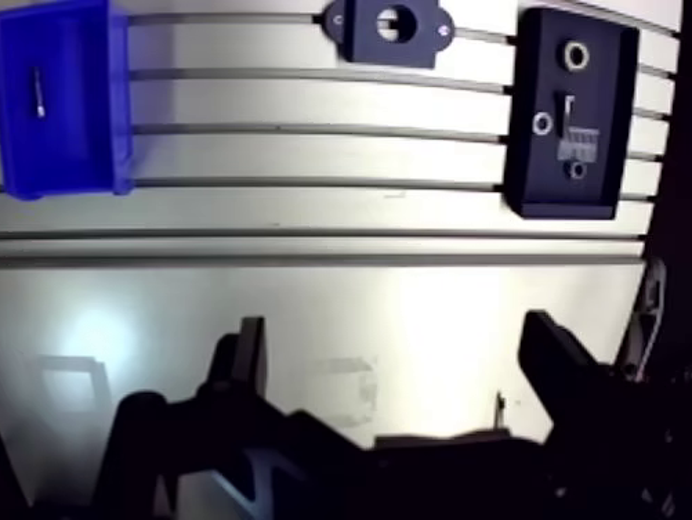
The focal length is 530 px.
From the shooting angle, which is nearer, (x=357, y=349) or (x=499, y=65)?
(x=499, y=65)

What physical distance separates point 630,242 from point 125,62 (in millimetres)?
585

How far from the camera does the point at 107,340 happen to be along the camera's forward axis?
0.502m

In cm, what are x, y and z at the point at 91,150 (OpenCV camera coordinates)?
(-22.8, -10.0, 43.2)

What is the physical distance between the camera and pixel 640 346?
0.624m

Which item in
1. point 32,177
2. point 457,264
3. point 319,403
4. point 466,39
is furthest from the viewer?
point 319,403

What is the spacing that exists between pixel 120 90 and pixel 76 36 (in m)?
0.076

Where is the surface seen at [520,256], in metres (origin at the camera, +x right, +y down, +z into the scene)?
(0.192, -0.004, 0.562)

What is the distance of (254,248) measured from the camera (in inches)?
19.92

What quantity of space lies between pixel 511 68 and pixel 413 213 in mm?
175

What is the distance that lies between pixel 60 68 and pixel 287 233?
26.7cm

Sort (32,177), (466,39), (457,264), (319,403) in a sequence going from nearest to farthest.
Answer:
(32,177), (466,39), (457,264), (319,403)

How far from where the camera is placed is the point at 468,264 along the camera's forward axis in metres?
0.545

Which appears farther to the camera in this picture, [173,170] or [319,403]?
[319,403]

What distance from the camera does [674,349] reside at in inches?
79.50

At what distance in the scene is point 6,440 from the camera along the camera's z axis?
530 mm

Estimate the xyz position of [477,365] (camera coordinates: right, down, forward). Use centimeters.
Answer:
(15.4, 12.3, 60.0)

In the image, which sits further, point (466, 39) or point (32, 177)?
point (466, 39)

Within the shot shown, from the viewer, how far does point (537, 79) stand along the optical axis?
453 mm

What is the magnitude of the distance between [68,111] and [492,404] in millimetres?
576

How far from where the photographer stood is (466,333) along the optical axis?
57.8 centimetres

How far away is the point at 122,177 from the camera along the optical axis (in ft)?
1.313

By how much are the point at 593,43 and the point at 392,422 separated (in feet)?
1.577
